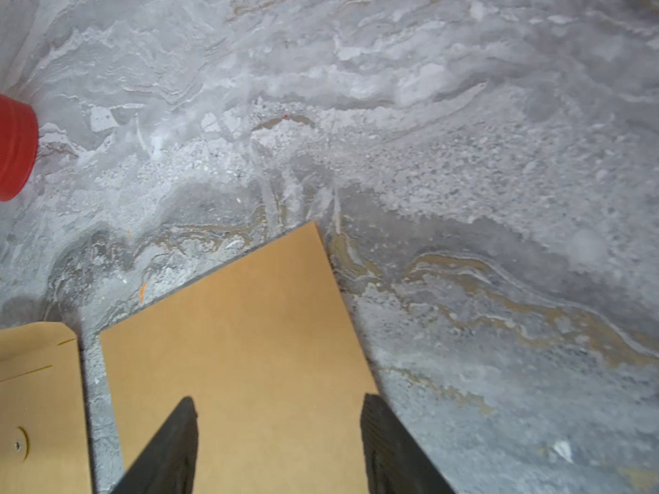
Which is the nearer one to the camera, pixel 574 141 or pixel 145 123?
pixel 574 141

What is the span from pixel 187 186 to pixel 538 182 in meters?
0.19

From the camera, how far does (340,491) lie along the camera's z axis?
0.15m

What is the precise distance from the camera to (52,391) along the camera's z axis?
21.5cm

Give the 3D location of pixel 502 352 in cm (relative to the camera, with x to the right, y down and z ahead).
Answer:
(6.9, 4.0, 14.3)

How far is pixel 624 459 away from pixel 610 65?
0.14m

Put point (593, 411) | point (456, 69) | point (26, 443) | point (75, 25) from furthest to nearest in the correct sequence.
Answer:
point (75, 25) → point (26, 443) → point (456, 69) → point (593, 411)

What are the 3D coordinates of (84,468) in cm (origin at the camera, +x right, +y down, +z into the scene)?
(-17.0, 14.4, 20.0)

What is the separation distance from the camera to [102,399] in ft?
0.67

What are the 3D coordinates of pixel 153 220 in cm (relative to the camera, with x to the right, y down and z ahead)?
(-12.3, -1.7, 20.3)

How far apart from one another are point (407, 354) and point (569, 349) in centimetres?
5.9

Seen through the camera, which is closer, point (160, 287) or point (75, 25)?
point (160, 287)

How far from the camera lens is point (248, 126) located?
186 millimetres

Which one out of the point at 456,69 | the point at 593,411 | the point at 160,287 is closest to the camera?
the point at 593,411

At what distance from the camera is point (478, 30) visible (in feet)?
0.51

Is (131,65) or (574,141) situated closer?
(574,141)

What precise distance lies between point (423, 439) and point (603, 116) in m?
0.14

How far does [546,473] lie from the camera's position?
13.6 cm

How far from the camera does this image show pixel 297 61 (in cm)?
18.0

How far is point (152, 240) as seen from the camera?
0.661 feet

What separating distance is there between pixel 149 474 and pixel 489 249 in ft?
0.47

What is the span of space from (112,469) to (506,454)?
0.760ft

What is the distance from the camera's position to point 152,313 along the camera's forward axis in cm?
19.0
